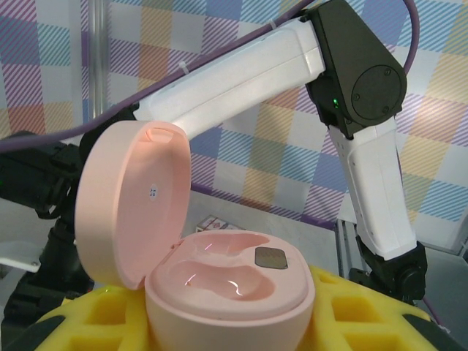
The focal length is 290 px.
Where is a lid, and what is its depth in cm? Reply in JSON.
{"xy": [134, 195], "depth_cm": 6.9}
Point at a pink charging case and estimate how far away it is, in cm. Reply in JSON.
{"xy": [227, 290], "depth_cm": 6.2}
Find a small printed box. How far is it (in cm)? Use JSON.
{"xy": [212, 223], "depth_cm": 59.8}
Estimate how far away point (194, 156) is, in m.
0.82
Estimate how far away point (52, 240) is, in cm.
28.7
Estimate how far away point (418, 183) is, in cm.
67.8
